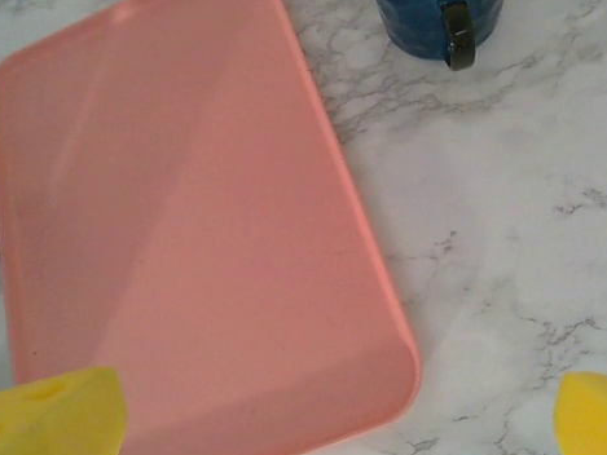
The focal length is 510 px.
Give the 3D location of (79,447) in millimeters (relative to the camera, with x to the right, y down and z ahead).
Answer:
(-35, 35, 84)

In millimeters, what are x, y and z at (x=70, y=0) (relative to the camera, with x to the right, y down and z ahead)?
(-214, -209, 468)

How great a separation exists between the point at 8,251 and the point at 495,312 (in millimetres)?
356

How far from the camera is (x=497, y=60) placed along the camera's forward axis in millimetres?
336

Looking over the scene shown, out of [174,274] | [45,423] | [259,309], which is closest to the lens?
[45,423]

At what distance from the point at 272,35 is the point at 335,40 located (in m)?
0.051

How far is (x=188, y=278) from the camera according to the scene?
0.360m

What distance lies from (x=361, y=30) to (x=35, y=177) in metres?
0.285

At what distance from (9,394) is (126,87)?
0.378 m

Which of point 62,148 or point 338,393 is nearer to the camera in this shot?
point 338,393

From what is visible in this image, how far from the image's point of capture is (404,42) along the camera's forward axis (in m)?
0.338

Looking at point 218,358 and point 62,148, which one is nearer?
point 218,358

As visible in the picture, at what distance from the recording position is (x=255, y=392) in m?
0.327

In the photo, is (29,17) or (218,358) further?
(29,17)

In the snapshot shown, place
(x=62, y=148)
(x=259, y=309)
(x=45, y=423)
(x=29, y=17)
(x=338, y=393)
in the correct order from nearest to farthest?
(x=45, y=423) → (x=338, y=393) → (x=259, y=309) → (x=62, y=148) → (x=29, y=17)

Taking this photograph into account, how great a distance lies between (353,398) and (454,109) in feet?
0.652

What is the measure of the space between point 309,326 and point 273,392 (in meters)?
0.046

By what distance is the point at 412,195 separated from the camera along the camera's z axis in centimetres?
33.1

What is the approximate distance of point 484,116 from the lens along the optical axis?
12.97 inches

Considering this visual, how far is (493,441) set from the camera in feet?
0.931

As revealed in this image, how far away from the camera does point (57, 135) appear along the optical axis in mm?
426

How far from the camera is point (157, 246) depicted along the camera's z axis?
37.4cm

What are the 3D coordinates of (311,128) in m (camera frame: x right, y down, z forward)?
(0.006, -0.071, 0.360)
